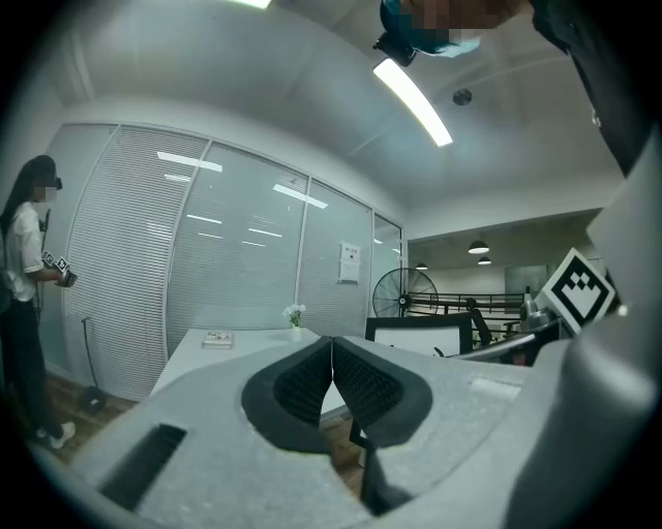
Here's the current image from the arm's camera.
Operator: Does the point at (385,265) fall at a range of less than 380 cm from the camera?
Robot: yes
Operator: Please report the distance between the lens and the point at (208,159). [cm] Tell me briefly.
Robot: The camera sees the point at (208,159) at a depth of 100.7 cm.
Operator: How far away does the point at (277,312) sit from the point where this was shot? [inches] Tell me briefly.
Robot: Measured from the camera, the point at (277,312) is 52.0 in away.
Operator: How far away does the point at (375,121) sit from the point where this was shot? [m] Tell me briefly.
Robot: Looking through the camera, the point at (375,121) is about 1.560 m away.
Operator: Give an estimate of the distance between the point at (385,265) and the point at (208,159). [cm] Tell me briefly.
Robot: The point at (385,265) and the point at (208,159) are 260.7 cm apart.
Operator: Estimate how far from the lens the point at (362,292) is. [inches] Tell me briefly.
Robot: The estimated depth of the point at (362,292) from the camera is 79.0 in.
